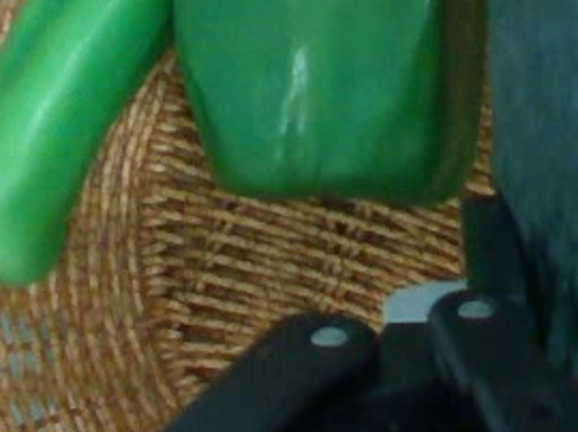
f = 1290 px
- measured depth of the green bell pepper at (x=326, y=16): 25.8cm
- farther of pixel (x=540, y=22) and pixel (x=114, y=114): pixel (x=114, y=114)
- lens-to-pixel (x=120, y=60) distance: 29.0cm
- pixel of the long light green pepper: (x=112, y=16)
